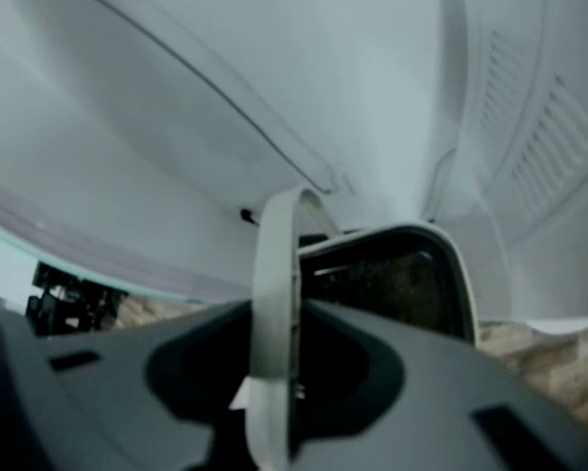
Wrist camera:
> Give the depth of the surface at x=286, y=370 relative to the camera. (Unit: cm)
8.5 cm
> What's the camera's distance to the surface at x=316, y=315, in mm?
88 mm
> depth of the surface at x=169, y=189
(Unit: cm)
41.1 cm
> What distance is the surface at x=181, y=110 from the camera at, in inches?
9.6 in
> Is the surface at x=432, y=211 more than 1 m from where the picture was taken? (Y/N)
N
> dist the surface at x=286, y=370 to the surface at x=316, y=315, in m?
0.032 m
